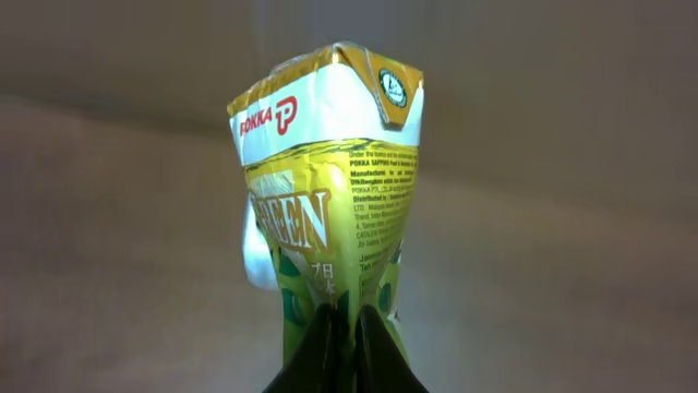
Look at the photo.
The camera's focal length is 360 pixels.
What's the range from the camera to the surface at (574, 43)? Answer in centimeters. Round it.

Roughly 27 cm.

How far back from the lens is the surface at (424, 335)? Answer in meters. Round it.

Its depth is about 0.33 m.

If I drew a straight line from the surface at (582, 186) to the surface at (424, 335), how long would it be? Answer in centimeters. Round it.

Just about 27 cm.

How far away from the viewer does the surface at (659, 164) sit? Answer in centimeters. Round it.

Depth: 37 cm.

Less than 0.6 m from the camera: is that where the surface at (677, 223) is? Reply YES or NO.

YES.

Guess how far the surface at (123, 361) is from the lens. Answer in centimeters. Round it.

About 31 cm.

